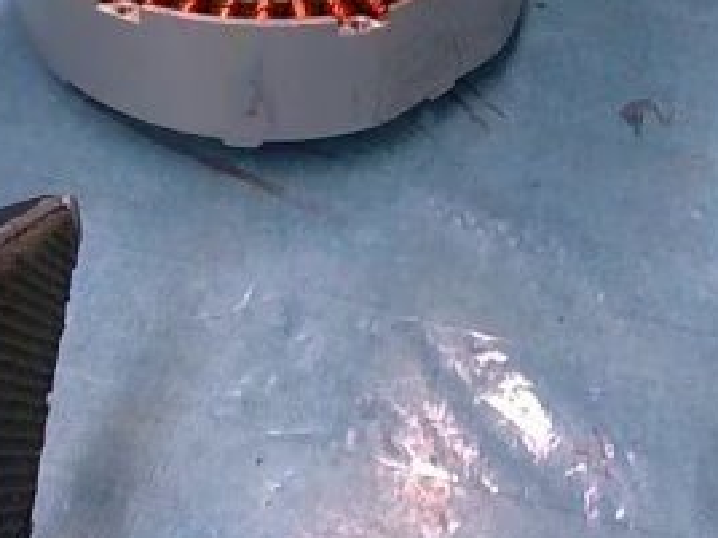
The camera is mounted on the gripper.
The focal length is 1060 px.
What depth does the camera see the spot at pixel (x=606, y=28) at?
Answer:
Around 0.194 m.
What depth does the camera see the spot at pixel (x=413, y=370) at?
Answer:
Around 0.148 m.
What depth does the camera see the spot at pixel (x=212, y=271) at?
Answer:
Around 0.157 m.
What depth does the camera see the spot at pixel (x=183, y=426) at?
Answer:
Around 0.142 m.
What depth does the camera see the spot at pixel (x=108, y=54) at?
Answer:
Around 0.156 m.
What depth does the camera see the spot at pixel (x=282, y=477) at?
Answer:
Around 0.138 m.
